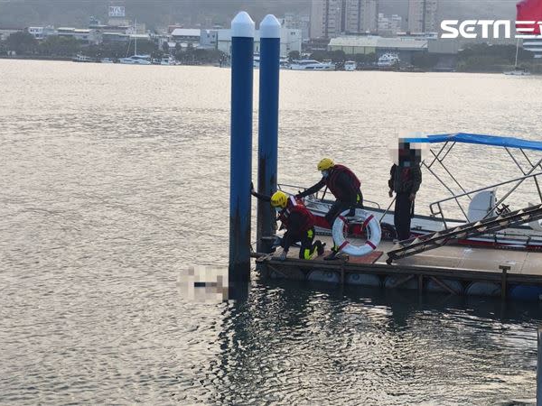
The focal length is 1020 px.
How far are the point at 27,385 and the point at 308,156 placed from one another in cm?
3561

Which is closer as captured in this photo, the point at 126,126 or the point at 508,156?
the point at 508,156

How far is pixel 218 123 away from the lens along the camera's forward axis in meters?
74.3

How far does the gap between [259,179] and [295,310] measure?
12.3 ft

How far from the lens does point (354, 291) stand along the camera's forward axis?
19746 millimetres

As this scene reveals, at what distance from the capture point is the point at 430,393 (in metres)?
14.5

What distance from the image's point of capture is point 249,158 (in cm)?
1954

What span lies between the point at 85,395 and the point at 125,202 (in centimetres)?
1871

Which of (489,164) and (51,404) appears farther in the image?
(489,164)

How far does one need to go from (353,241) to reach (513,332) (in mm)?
4588

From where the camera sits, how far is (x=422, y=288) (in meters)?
19.4

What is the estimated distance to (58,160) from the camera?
45.8 m

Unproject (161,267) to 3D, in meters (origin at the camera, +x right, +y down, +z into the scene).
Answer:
(-2.45, 1.44, 22.74)

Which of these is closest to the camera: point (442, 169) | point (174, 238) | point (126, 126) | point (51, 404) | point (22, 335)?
point (51, 404)

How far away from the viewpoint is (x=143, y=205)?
3228cm

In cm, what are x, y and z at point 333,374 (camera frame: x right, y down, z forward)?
(95, 261, 1538)

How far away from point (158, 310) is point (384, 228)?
18.4 ft

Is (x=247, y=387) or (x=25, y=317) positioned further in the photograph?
(x=25, y=317)

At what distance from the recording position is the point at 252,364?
15.8m

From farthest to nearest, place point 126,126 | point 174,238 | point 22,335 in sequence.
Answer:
1. point 126,126
2. point 174,238
3. point 22,335

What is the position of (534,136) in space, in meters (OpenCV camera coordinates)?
(17.24, -4.35, 66.34)

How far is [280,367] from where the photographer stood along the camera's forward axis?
15703 millimetres

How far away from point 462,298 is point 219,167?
25.7 m
